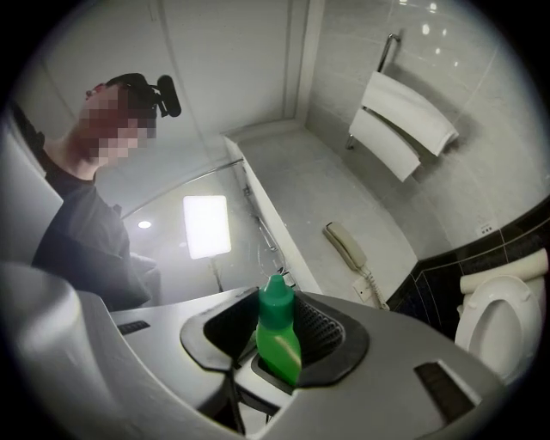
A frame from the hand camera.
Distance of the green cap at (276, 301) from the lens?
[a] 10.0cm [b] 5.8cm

a

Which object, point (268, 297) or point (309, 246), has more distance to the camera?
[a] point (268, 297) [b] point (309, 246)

b

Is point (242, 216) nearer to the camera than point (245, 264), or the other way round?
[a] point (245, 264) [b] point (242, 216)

a

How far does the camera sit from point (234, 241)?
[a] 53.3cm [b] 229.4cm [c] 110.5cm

c

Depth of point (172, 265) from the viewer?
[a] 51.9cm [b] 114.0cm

b

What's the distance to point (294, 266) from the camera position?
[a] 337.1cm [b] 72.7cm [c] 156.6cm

b

